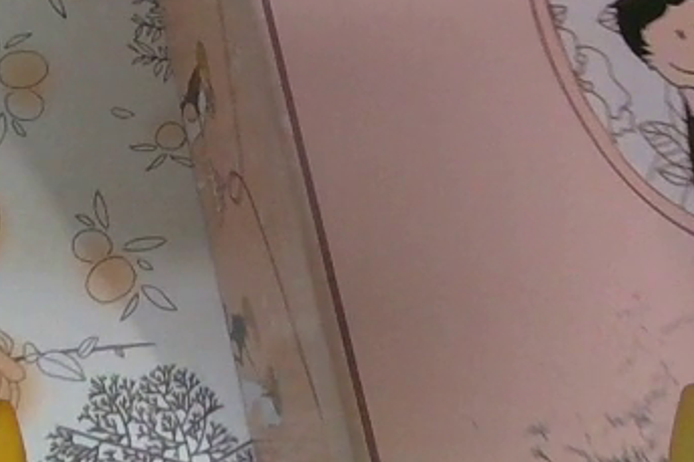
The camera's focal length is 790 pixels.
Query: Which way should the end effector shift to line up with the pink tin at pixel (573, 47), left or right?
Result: right
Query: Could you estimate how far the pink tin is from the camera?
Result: roughly 0.166 metres
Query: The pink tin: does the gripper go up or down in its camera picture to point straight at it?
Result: up
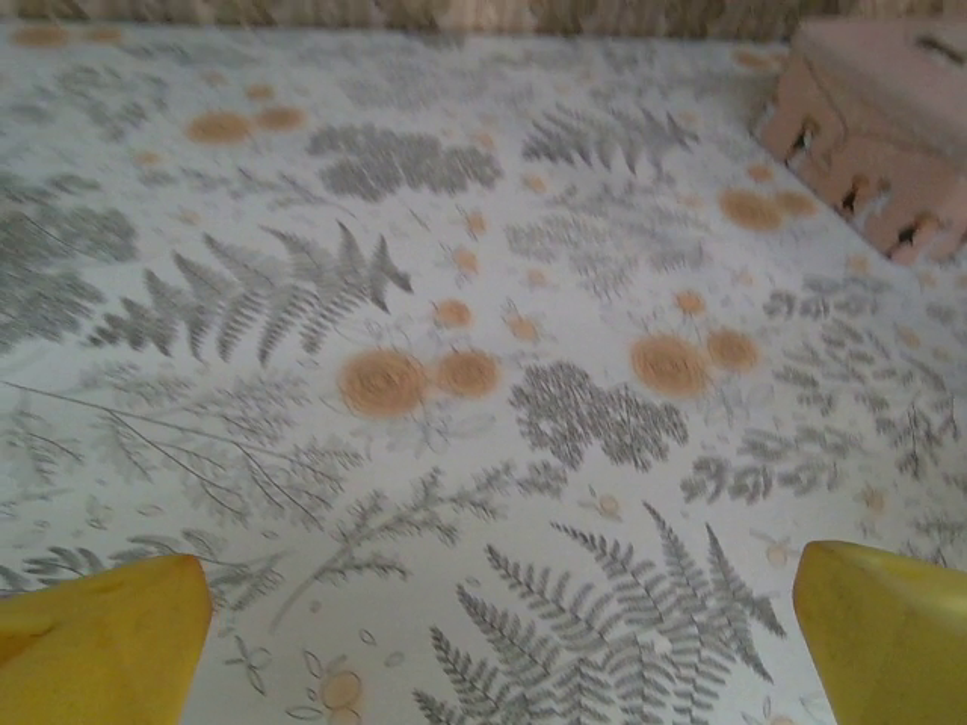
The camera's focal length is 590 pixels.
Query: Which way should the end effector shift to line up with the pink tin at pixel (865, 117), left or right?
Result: right
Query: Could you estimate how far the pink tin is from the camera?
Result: roughly 0.387 metres
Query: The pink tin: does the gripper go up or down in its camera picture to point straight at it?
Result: up
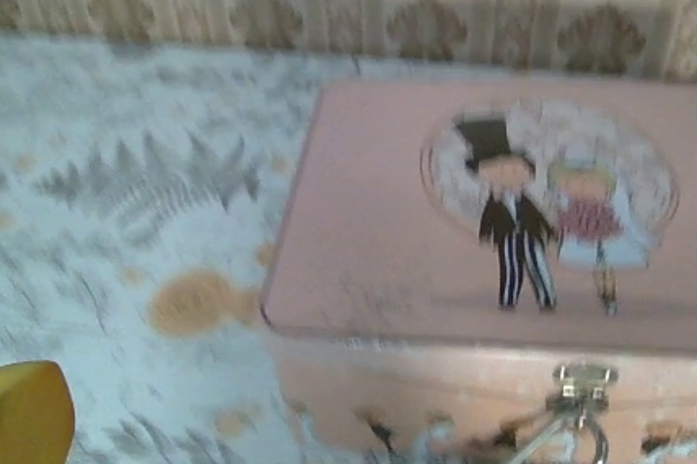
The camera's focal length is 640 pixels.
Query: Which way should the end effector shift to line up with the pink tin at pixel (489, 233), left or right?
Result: right
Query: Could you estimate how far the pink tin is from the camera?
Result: roughly 0.268 metres
